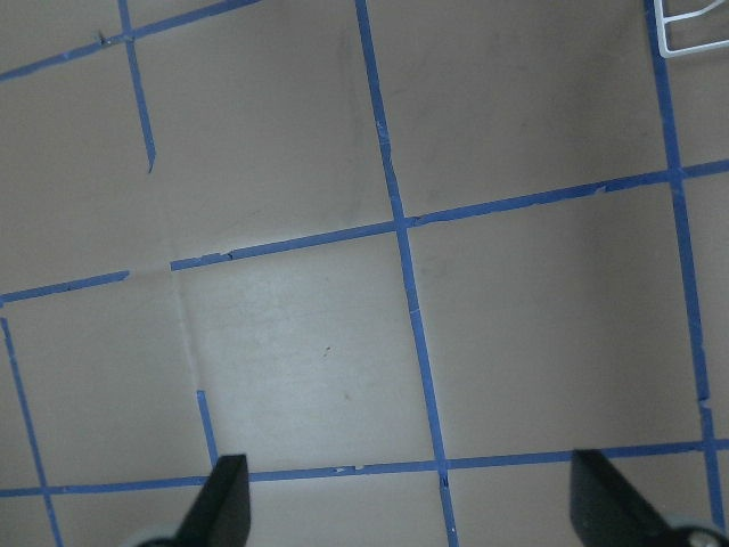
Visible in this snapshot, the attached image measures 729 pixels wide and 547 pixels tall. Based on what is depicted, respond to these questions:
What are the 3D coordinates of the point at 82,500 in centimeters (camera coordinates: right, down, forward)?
(-33.9, 27.1, 62.8)

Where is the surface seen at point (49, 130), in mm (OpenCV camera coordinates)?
(-347, -157, 577)

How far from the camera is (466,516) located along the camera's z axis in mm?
522

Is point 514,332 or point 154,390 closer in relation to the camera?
point 514,332

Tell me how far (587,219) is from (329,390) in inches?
11.58

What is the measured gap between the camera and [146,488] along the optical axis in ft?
1.984

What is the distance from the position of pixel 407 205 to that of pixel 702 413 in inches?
12.54

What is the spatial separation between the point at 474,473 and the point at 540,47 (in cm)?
39.7

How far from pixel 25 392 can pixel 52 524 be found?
16.8cm

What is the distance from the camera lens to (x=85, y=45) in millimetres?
556

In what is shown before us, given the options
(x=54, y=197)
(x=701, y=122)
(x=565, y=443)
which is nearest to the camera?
(x=701, y=122)

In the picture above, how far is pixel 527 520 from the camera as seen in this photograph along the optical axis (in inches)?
20.02

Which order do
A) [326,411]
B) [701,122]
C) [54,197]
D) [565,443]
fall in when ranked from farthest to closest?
[54,197] > [326,411] > [565,443] > [701,122]

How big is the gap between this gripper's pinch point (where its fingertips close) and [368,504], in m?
0.424

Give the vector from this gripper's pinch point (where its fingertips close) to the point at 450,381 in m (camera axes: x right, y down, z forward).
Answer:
(0.069, 0.046, 0.349)

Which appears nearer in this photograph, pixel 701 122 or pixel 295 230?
pixel 701 122

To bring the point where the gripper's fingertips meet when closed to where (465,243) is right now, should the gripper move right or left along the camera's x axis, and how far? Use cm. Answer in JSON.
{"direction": "right", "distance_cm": 7.9}

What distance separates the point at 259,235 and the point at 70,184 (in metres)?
0.228

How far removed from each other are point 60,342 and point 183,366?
0.158 meters

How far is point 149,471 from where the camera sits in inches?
23.65

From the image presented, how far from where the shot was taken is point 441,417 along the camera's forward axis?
51.6 centimetres

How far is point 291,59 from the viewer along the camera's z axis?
508 mm

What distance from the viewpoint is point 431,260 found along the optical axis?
0.500 m

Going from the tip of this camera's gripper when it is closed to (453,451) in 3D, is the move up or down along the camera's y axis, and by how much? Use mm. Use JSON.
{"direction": "down", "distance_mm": 116}

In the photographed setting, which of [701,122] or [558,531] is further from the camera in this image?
[558,531]

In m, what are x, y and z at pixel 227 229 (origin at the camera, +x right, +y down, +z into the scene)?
(-0.143, -0.045, 0.544)

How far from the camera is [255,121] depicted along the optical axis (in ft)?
1.716
